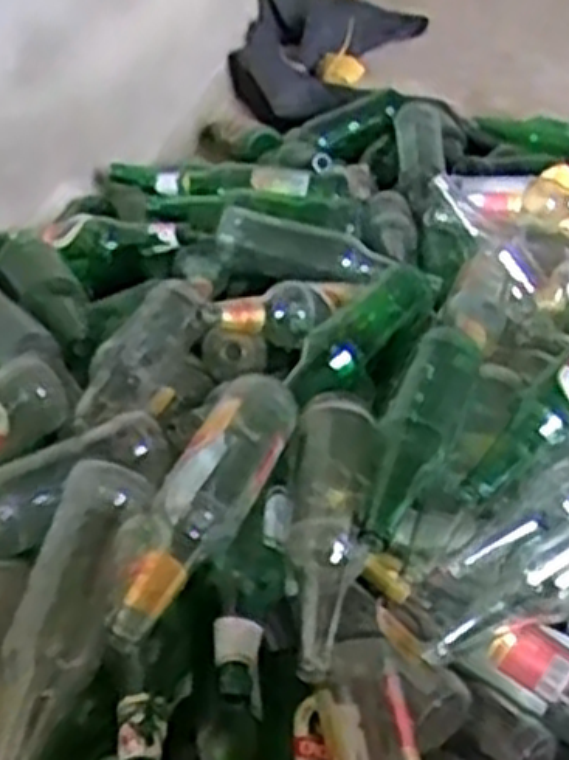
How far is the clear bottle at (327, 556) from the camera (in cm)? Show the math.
Opposite edges: (344, 396), (305, 682)
Real size ≈ 23.5 cm
Size in the image = √((344 − 305)² + (682 − 396)²) = 289 px
Focal length ≈ 1080 px
Distance = focal length × real size ÷ size in the image = 1080 × 23.5 ÷ 289 = 87.8 cm
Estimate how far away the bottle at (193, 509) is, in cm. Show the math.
Opposite edges: (278, 379), (122, 640)
Real size ≈ 24.0 cm
Size in the image = √((278 − 122)² + (640 − 379)²) = 304 px
Distance = focal length × real size ÷ size in the image = 1080 × 24.0 ÷ 304 = 85.3 cm
